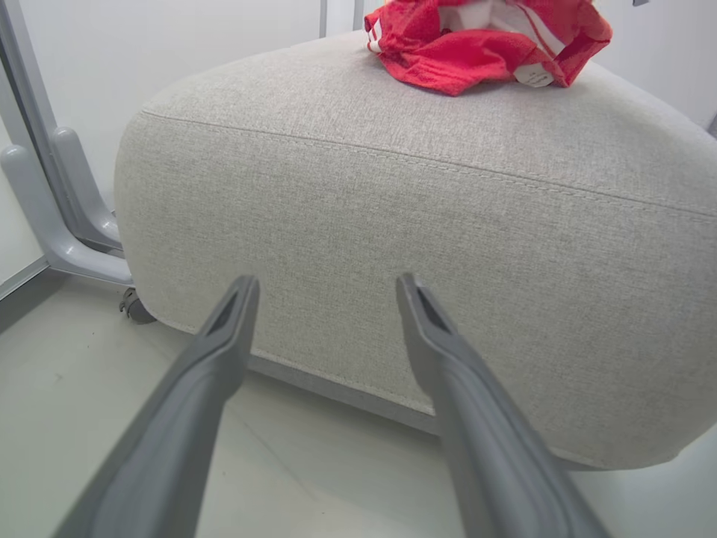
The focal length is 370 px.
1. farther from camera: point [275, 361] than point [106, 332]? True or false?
false
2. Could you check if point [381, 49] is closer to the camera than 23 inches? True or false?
true
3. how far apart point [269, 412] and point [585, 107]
approximately 17.6 inches
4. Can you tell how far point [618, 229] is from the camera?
approximately 8.7 inches
